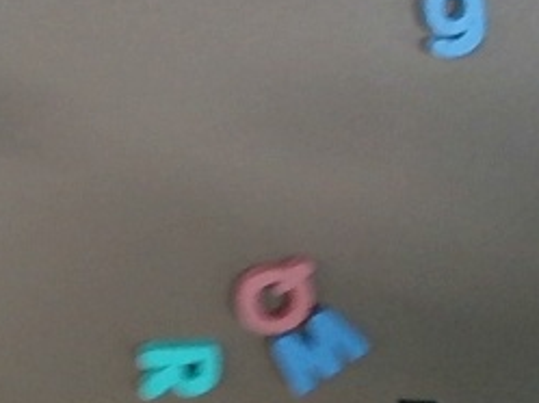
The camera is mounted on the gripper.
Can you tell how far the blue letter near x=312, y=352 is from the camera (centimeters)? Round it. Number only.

38

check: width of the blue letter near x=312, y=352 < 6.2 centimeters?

yes

